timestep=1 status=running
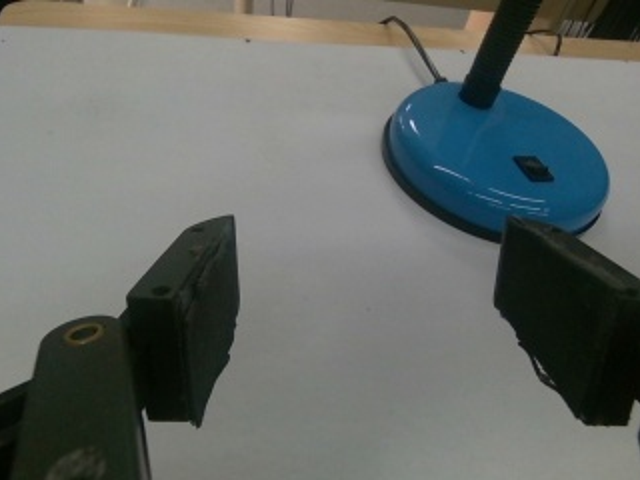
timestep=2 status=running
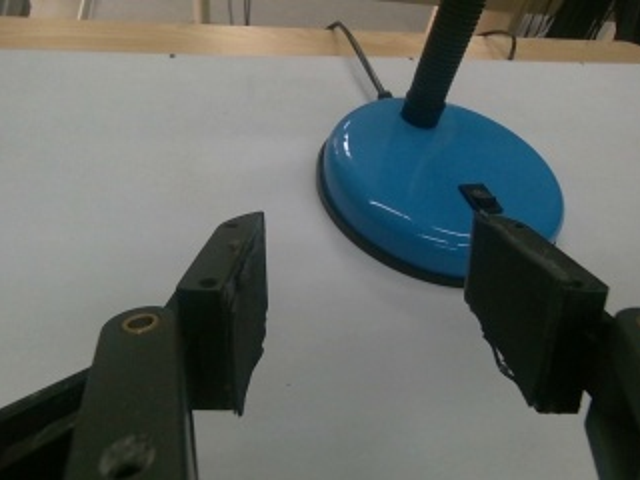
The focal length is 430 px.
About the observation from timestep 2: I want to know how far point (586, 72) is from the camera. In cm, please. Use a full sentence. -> Judging by eye, point (586, 72) is 43.2 cm from the camera.
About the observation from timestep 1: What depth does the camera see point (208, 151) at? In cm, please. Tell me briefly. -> From the lens, point (208, 151) is about 25.2 cm away.
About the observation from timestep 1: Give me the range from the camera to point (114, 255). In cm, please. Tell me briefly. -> Point (114, 255) sits 19.4 cm from the camera.
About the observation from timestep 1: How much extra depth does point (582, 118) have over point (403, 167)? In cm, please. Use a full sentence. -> Along the viewing axis, point (582, 118) lies beyond point (403, 167) by 10.0 cm.
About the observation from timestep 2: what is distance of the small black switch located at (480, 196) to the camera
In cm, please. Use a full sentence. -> The camera sees the small black switch located at (480, 196) at a depth of 21.9 cm.
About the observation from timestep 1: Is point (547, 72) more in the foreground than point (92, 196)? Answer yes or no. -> no
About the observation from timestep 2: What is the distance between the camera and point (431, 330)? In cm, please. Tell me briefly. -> In camera coordinates, point (431, 330) has a depth of 19.3 cm.
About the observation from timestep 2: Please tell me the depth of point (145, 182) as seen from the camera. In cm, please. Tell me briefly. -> In camera coordinates, point (145, 182) has a depth of 22.7 cm.
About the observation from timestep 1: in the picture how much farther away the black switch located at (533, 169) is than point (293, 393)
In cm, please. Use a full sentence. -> The offset in depth of the black switch located at (533, 169) relative to point (293, 393) is 7.8 cm.
